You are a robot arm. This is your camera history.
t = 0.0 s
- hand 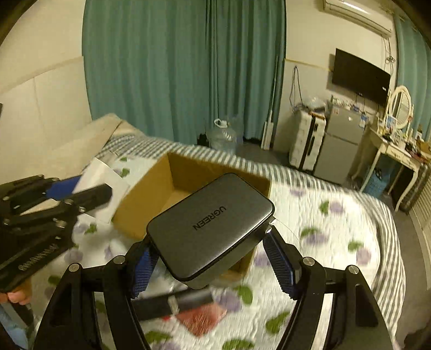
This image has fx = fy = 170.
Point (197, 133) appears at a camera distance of 2083 mm.
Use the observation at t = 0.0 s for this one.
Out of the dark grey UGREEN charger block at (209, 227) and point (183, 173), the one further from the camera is point (183, 173).
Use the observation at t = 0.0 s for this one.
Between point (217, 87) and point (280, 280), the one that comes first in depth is point (280, 280).
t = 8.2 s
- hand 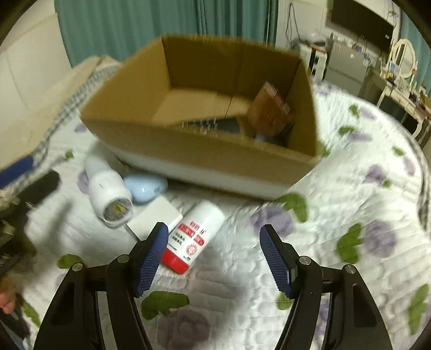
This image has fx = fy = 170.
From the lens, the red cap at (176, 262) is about 135 mm away.
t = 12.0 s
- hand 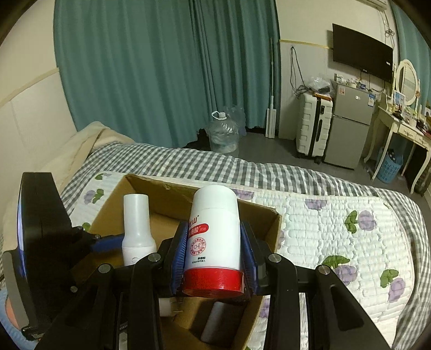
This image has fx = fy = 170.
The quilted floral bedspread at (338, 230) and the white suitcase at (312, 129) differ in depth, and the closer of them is the quilted floral bedspread.
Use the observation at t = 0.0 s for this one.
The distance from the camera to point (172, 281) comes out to 252 mm.
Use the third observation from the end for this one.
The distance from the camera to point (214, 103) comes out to 2077 mm.
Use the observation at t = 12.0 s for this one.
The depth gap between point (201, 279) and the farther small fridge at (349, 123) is 1010 mm.
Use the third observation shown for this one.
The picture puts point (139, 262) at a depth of 68 mm.
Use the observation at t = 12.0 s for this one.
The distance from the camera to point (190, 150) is 453 mm.
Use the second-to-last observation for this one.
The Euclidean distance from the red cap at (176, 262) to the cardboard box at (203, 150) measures 100 mm.
